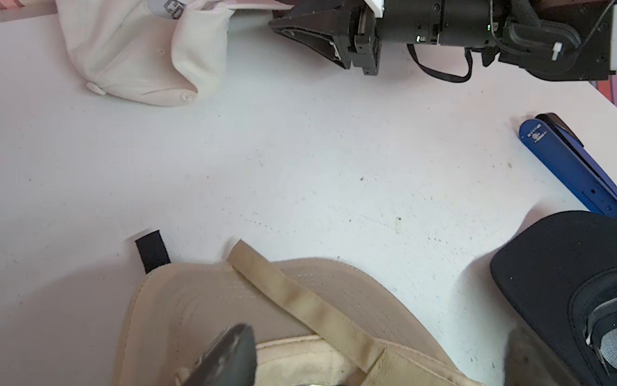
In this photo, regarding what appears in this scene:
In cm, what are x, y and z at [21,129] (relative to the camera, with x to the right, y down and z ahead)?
(-21.7, -5.0, 32.5)

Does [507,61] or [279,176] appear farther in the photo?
[279,176]

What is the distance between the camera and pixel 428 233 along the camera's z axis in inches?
13.76

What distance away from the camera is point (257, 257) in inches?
11.45

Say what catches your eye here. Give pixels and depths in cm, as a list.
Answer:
- tan strap (303,303): 26.3 cm

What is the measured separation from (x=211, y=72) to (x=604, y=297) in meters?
0.407

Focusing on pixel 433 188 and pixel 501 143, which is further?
pixel 501 143

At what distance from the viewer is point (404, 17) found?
28.2 centimetres

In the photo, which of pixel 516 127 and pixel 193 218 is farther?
pixel 516 127

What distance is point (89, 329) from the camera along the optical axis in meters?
0.271

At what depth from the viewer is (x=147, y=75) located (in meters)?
0.363

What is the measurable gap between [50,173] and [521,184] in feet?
1.491

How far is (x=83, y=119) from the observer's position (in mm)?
339

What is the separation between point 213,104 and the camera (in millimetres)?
373

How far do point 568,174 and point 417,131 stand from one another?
204mm

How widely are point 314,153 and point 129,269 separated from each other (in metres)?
0.172

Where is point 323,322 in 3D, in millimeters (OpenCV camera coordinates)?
(12, 78, 254)

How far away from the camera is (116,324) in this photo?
0.275 m
